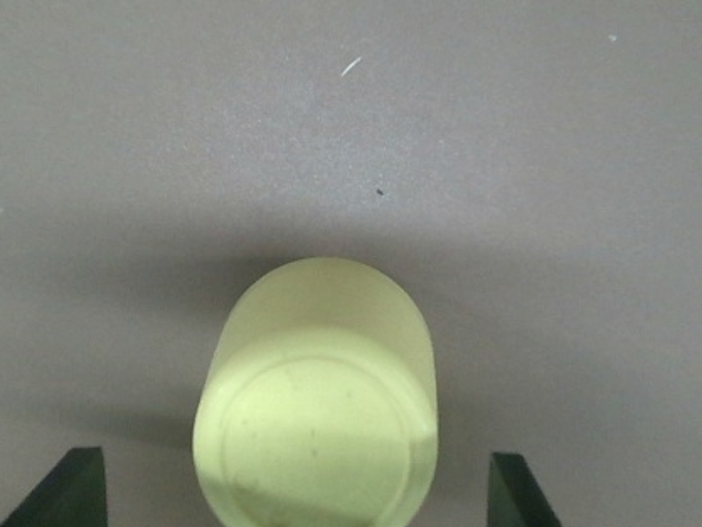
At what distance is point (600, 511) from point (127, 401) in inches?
6.87

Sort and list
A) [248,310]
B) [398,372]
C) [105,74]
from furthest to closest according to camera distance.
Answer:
[105,74], [248,310], [398,372]

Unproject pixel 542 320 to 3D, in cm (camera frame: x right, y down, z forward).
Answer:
(6.8, 2.0, 23.3)

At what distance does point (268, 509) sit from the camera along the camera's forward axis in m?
0.15

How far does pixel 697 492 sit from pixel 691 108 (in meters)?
0.14

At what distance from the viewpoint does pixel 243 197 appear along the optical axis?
227 mm

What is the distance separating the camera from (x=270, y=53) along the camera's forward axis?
223 mm

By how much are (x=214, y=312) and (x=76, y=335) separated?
50 millimetres

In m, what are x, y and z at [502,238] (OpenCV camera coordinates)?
(0.053, -0.009, 0.230)

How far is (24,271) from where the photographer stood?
228 millimetres

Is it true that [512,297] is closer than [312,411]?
No

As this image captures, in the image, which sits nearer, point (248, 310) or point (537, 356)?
point (248, 310)

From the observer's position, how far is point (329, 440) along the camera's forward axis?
0.487 feet

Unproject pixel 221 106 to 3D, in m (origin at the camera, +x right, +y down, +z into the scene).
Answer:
(-0.045, -0.055, 0.224)

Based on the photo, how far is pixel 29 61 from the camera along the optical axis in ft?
0.73

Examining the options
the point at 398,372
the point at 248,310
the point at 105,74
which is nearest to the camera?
the point at 398,372

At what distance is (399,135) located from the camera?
226 millimetres

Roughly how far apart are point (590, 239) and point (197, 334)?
0.14 meters

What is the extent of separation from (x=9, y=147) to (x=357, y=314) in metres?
0.14

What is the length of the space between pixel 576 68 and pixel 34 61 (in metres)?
0.19

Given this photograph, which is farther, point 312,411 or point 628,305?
point 628,305

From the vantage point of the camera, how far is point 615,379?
0.23 m

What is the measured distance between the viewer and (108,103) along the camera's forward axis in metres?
0.22
